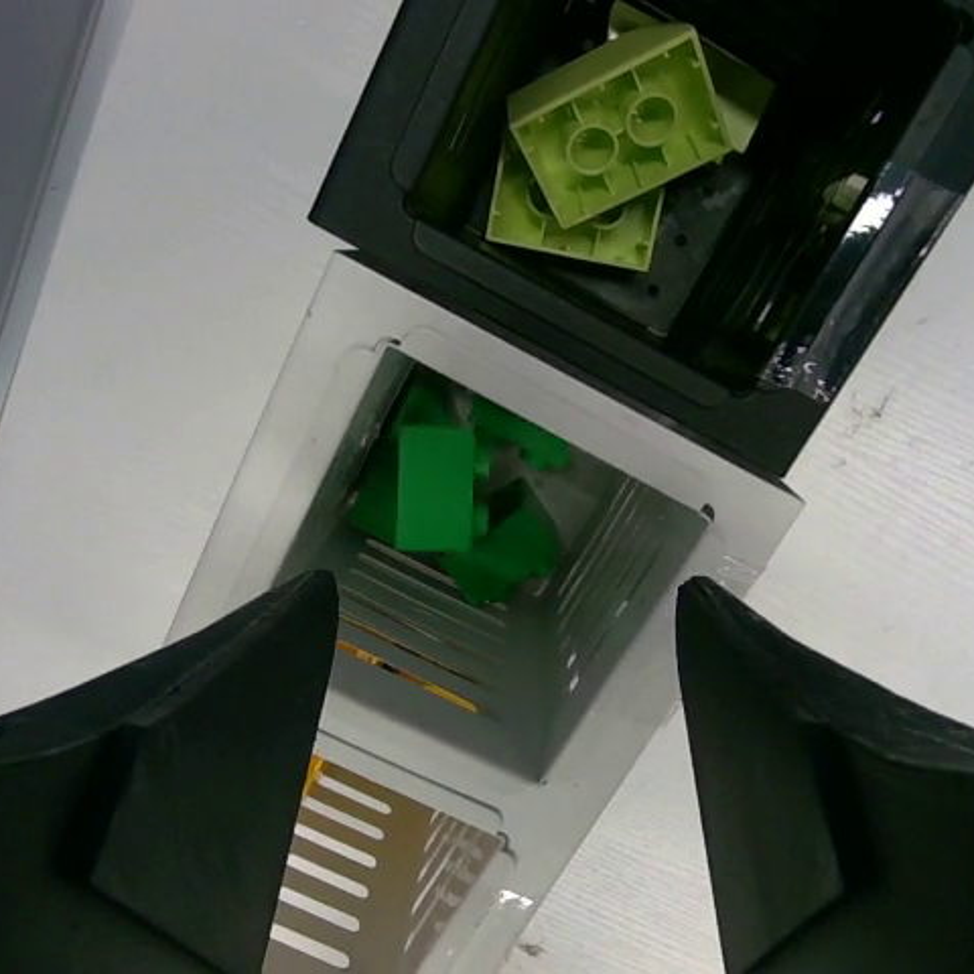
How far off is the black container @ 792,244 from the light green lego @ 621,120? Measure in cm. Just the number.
5.7
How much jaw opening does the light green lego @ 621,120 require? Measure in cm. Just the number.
4.8
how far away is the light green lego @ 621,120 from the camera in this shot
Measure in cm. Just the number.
19.8
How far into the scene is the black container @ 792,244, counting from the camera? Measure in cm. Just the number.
17.5
